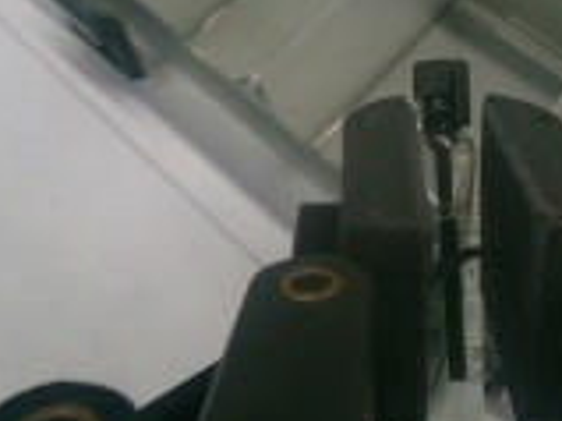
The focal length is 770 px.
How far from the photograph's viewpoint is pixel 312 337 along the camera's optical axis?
0.207 feet

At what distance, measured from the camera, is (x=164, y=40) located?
0.169m

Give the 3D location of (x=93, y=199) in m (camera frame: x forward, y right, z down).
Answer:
(0.199, -0.046, -0.003)

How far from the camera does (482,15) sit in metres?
0.189

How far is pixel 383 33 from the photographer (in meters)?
0.177

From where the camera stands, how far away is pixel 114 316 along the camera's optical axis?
0.619ft

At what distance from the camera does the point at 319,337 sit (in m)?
0.063

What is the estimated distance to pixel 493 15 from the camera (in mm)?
188

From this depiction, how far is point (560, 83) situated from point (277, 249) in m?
0.079

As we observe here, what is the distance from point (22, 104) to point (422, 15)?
10.9 centimetres

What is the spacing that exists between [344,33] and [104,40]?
0.060 meters

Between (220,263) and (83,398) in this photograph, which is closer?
(83,398)

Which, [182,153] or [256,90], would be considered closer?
[256,90]

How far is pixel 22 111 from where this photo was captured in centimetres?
21.2

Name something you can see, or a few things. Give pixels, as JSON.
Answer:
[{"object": "small clear vial", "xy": [450, 238]}]

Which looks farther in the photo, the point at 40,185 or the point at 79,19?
the point at 40,185

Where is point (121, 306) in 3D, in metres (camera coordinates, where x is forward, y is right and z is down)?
(0.189, -0.036, 0.022)

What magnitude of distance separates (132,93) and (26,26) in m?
0.041
